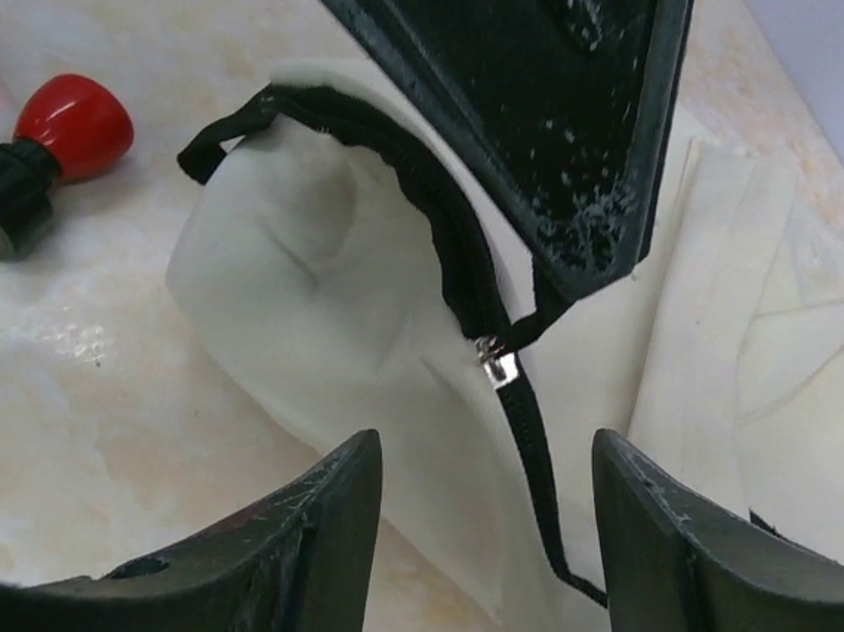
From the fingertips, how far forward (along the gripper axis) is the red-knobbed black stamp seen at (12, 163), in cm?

11.9 centimetres

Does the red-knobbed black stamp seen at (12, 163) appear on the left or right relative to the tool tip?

Left

